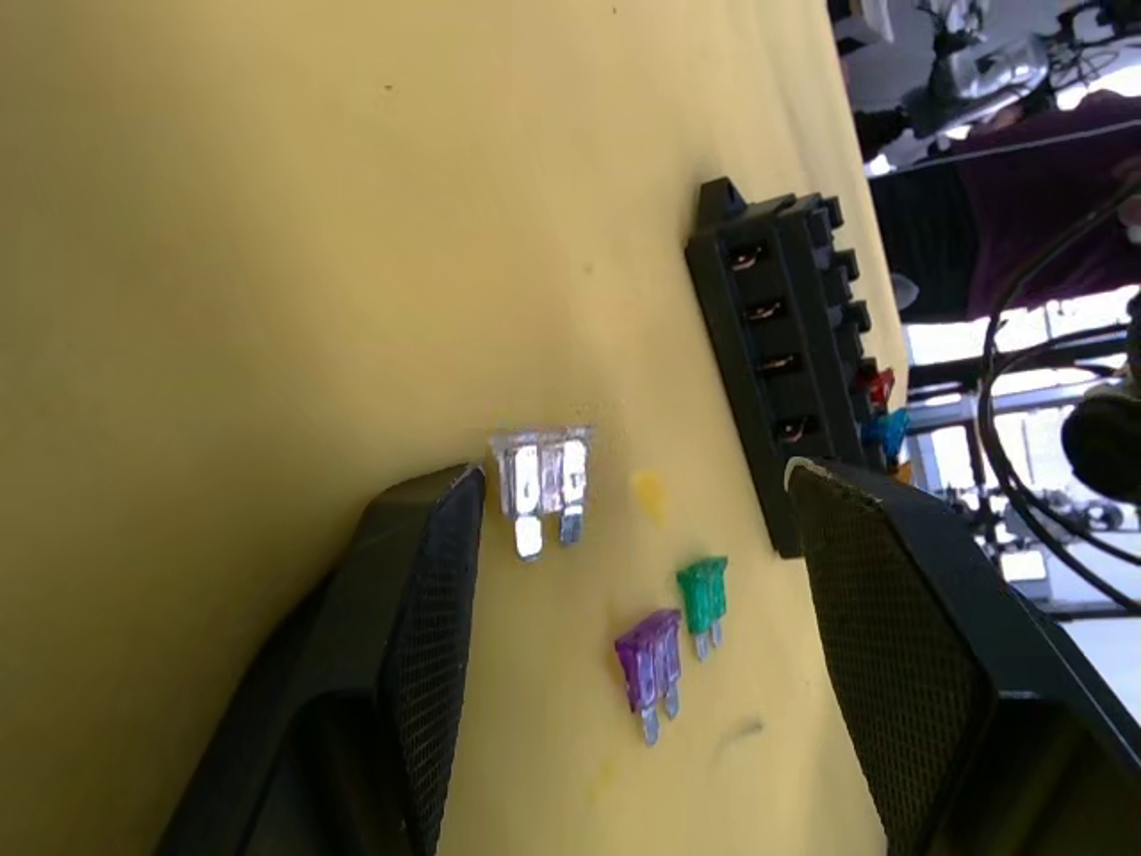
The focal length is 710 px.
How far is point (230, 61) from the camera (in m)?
0.078
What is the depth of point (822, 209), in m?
0.171
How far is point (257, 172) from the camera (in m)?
0.078
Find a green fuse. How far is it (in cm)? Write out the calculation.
Position in the image: (703, 580)
Edges: (702, 560), (702, 658)
Span in pixels = 658 − 560 = 98 px
Actual span ≈ 2.1 cm
Distance = focal length × actual span ÷ span in pixels = 710 × 2.1 ÷ 98 = 15.2 cm
